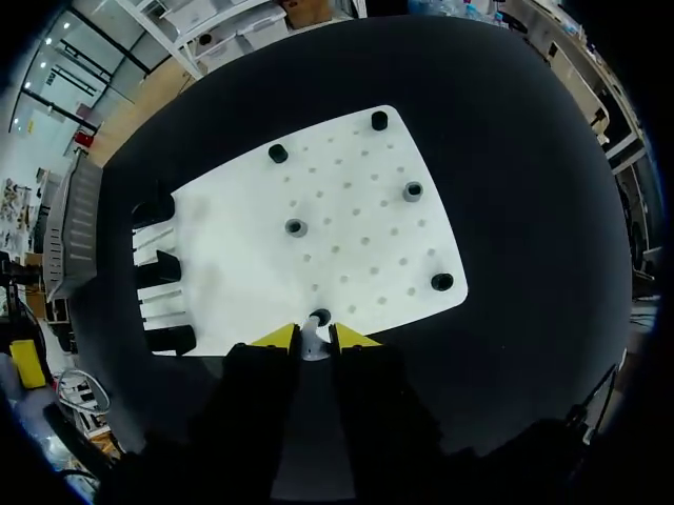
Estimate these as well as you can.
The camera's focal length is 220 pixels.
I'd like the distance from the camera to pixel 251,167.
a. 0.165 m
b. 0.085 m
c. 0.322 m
a
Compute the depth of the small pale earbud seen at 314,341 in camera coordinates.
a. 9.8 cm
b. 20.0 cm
a
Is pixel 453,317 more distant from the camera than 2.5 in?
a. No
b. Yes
b
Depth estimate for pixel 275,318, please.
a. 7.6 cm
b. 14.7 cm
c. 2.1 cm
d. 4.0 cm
b
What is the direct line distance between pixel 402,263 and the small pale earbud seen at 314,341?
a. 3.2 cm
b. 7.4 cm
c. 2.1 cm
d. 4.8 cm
b
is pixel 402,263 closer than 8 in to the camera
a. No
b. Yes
b
